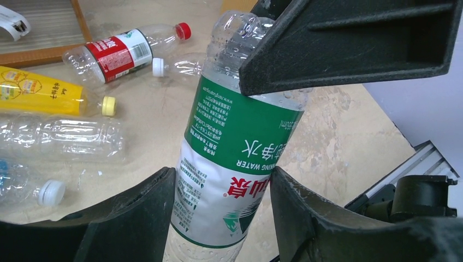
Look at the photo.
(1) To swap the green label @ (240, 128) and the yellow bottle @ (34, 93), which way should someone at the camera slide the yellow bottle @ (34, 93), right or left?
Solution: Right
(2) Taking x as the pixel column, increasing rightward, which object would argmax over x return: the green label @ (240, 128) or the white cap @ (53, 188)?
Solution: The green label
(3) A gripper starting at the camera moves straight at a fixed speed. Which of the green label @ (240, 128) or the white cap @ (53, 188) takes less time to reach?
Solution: The green label
